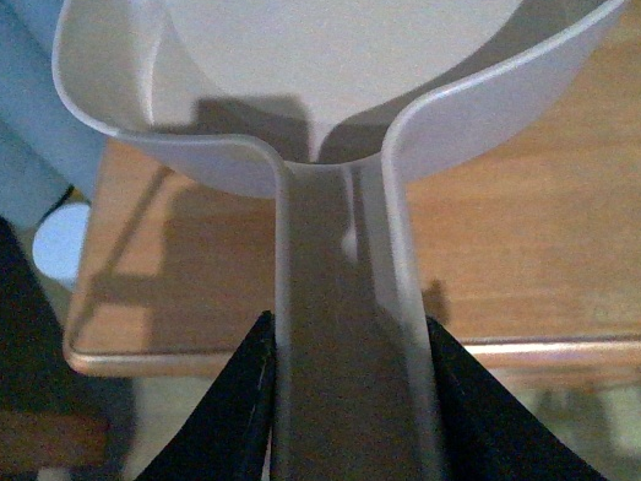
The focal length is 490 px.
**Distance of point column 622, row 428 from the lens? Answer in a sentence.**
The camera is 618 millimeters from point column 622, row 428.

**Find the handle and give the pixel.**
column 341, row 331

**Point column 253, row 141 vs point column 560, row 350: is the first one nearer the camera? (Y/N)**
Y.

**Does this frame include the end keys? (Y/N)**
N.

